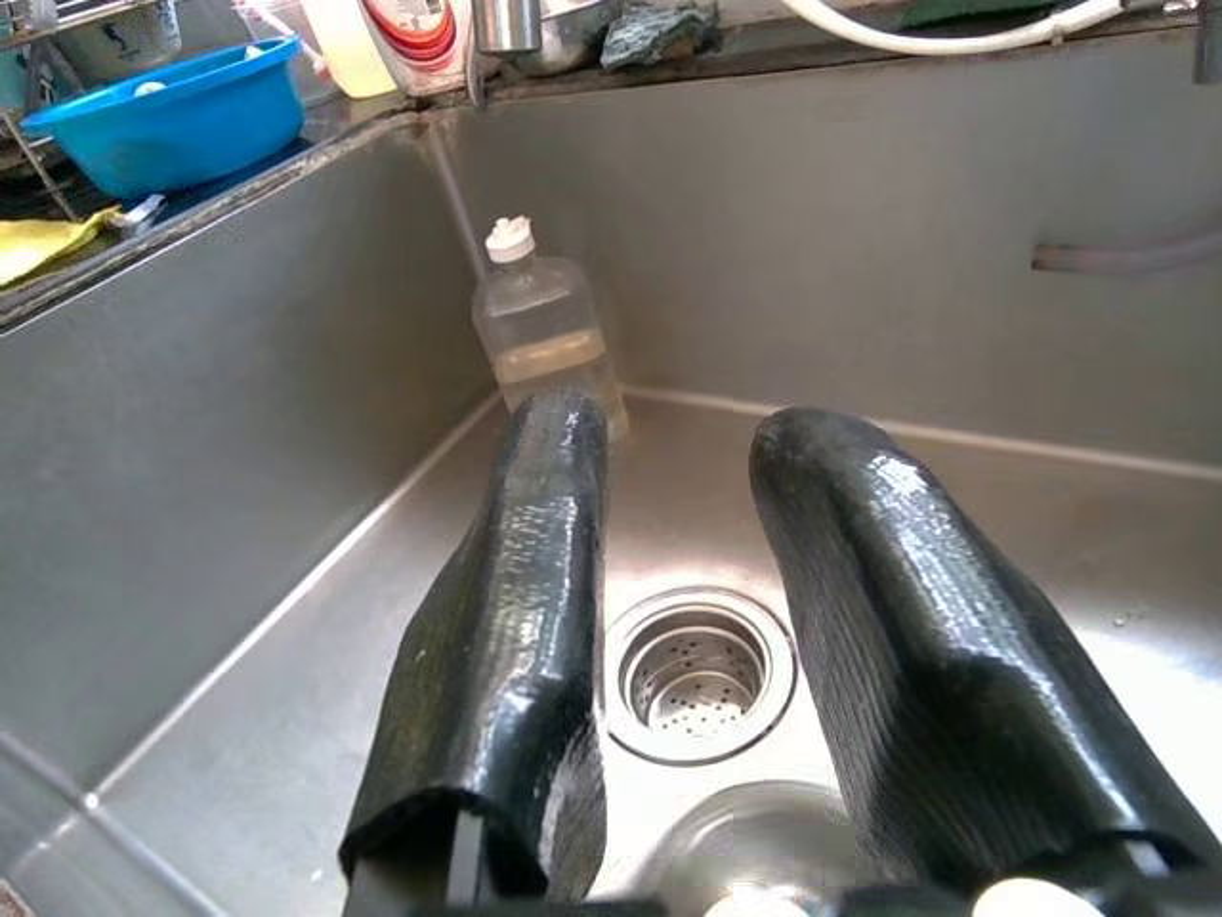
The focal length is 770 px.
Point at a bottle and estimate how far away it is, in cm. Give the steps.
Location: (531, 310)
Edges: (486, 349), (596, 317)
Apparent size = sqrt((596 - 486)**2 + (349 - 317)**2) = 115 px
Real size ~ 7.4 cm
Distance = focal length * real size / apparent size = 770 * 7.4 / 115 = 49.5 cm
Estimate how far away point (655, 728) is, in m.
0.385
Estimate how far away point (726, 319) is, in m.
0.480
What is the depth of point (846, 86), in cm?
35.7
